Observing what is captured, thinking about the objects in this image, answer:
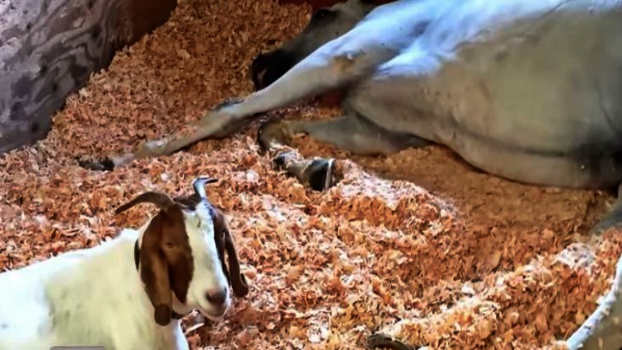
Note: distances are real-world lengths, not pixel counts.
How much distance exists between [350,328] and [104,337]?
0.59m

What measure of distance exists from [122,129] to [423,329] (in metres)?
1.33

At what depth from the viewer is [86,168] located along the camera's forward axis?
297 cm

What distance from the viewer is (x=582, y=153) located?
284 centimetres

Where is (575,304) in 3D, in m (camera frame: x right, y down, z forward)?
(0.61, 0.30, 2.38)

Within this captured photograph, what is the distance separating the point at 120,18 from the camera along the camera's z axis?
11.5 ft

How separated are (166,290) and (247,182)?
0.98 m

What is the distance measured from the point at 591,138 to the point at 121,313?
144cm

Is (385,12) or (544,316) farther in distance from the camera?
(385,12)

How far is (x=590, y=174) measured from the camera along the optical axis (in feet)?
9.34

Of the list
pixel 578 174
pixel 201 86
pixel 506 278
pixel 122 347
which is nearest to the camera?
pixel 122 347

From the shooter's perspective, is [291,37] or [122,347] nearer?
[122,347]

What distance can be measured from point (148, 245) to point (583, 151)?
1406mm

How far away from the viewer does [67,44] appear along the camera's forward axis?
3188mm

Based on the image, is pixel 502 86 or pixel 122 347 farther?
pixel 502 86

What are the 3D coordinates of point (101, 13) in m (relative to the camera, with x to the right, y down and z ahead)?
(-0.68, -0.52, 3.37)

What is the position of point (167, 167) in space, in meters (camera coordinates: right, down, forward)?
(-0.41, -0.02, 2.95)

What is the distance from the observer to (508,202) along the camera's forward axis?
2.86m

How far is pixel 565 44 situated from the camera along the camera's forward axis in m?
2.88

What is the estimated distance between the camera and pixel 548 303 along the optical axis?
7.72 feet

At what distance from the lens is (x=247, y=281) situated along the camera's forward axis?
8.00ft

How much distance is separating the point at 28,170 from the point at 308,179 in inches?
31.0

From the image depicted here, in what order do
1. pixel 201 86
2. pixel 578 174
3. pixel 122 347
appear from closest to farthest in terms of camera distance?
pixel 122 347 < pixel 578 174 < pixel 201 86
